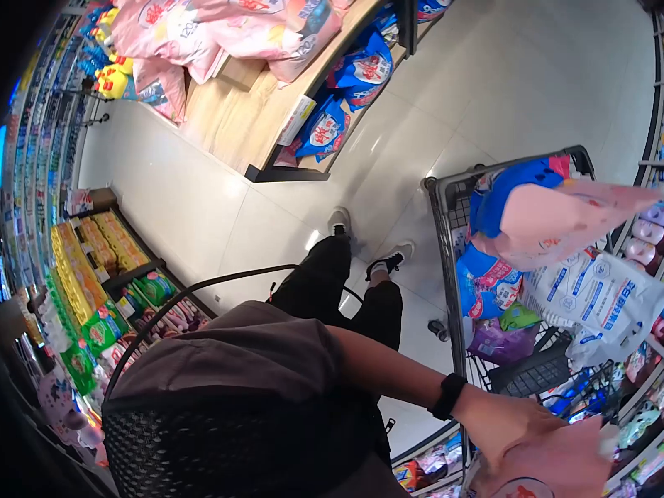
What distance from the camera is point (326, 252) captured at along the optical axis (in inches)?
29.12

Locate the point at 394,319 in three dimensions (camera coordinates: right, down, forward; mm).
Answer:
(180, 209, 715)

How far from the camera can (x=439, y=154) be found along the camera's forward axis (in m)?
1.050

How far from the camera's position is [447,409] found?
0.747 feet

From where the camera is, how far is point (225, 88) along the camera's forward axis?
612mm

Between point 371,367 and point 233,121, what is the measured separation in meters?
0.697

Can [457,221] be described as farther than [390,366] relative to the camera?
Yes

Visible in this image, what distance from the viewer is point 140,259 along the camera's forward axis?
156.8 centimetres

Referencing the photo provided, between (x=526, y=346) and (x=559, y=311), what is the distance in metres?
0.259

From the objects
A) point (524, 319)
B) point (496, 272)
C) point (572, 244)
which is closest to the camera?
point (572, 244)

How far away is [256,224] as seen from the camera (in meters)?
1.423

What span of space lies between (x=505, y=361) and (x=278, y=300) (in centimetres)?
68.8

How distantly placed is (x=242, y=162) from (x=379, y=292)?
0.613 metres

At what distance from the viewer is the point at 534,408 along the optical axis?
0.628 feet

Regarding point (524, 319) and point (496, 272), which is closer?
point (496, 272)

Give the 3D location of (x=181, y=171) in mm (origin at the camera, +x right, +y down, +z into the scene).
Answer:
(-1571, -762, 2205)

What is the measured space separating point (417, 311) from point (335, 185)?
0.806 m

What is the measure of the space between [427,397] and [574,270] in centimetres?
42.9

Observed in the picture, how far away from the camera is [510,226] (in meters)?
0.217

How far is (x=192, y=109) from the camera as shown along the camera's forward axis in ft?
2.164

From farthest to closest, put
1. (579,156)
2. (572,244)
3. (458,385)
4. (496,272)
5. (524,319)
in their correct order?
1. (524,319)
2. (496,272)
3. (579,156)
4. (572,244)
5. (458,385)

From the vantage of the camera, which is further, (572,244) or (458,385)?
(572,244)

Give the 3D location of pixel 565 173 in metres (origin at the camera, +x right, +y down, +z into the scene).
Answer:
(0.453, -0.153, 0.329)
